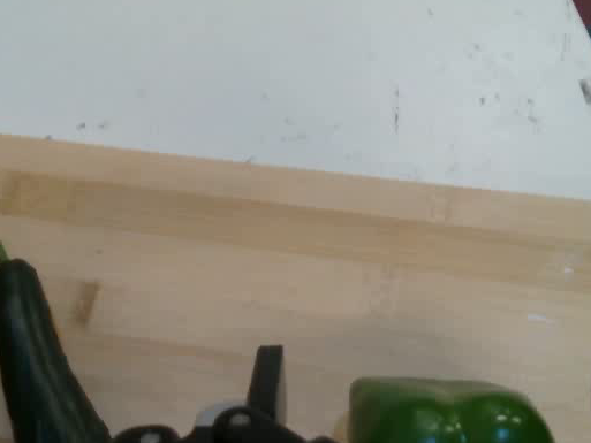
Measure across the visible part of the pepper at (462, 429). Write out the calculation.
True span ≈ 5.6 cm
Endpoints: (348, 429), (548, 429)
Span in the image = 548 − 348 = 200 px
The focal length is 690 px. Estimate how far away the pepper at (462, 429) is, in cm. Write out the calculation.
Depth = focal length × true span / span in the image = 690 × 5.6 / 200 = 19.3 cm
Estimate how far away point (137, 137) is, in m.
0.355
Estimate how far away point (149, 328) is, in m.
0.289
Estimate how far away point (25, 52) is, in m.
0.388
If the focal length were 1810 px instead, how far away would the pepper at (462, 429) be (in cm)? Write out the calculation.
Depth = focal length × true span / span in the image = 1810 × 5.6 / 200 = 50.7 cm
